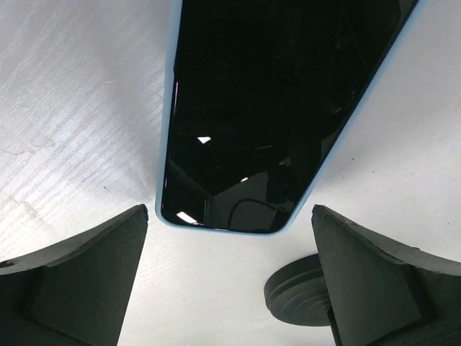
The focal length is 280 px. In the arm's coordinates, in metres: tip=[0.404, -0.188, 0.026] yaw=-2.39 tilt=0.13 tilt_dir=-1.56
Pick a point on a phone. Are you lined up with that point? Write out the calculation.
Phone: at (269, 78)
Spot straight below the gripper: (228, 202)
Error right in the picture ≈ 0.016 m
Error up in the picture ≈ 0.068 m
Picture right, in the arm's axes = (cos(yaw), sin(yaw)) = (cos(-2.39), sin(-2.39)) = (-0.731, -0.683)
Picture up, in the arm's axes = (-sin(yaw), cos(yaw)) = (0.683, -0.731)
Move = error right × picture right + error up × picture up = 0.016 × (-0.731, -0.683) + 0.068 × (0.683, -0.731) = (0.035, -0.061) m
Target = tip + move = (0.404, -0.188) + (0.035, -0.061) = (0.439, -0.249) m
Length of the move = √(0.035² + (-0.061)²) = 0.070 m
Lined up (within 0.02 m)? 0.070 ≥ 0.02, so no
